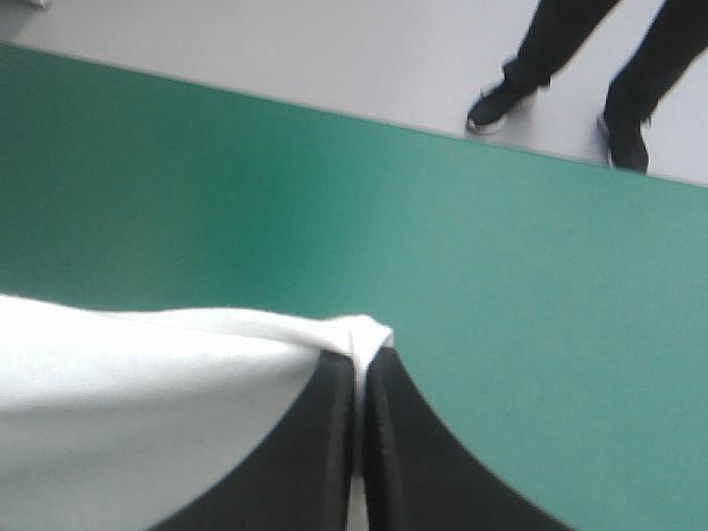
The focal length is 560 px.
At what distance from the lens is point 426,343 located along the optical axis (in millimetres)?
538

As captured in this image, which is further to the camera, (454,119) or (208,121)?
(454,119)

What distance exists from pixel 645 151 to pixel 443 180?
3.839ft

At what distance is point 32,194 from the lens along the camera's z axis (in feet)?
2.06

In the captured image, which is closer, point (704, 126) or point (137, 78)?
point (137, 78)

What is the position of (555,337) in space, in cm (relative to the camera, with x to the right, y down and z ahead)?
(19.1, 6.8, 53.8)

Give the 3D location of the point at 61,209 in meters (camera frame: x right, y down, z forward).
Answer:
(-0.322, -0.062, 0.619)

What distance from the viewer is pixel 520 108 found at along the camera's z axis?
5.561 ft

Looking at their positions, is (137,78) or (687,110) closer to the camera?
(137,78)

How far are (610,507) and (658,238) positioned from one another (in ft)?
0.90

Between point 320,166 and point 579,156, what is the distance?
121.7cm

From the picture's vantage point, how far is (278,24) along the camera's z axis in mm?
1877

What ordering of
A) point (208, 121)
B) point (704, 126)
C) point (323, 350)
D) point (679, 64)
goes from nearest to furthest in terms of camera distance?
1. point (323, 350)
2. point (208, 121)
3. point (679, 64)
4. point (704, 126)

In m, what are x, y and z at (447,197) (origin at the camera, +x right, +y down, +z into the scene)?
(0.104, -0.075, 0.617)

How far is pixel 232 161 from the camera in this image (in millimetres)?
648

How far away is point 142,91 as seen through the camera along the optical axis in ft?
2.31

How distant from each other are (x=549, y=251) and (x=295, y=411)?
1.757ft

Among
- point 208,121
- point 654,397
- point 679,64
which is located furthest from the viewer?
point 679,64

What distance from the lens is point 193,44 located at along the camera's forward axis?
6.048ft

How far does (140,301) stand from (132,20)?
1.70 metres

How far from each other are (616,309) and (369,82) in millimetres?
1360

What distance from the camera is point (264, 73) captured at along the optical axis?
5.814 feet

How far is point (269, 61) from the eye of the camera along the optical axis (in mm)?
1796
